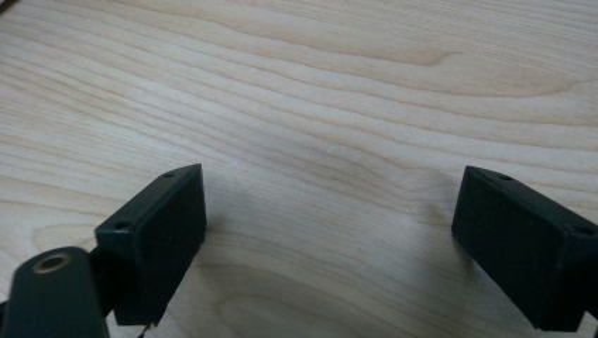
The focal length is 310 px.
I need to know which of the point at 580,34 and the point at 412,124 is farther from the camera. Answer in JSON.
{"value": "point at 580,34"}
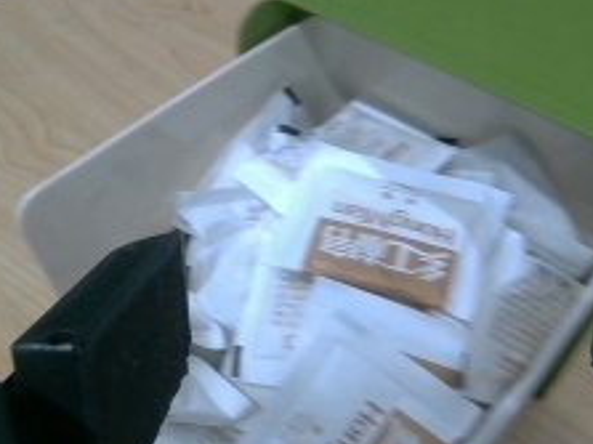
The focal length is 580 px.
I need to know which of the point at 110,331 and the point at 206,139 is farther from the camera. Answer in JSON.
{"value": "point at 206,139"}
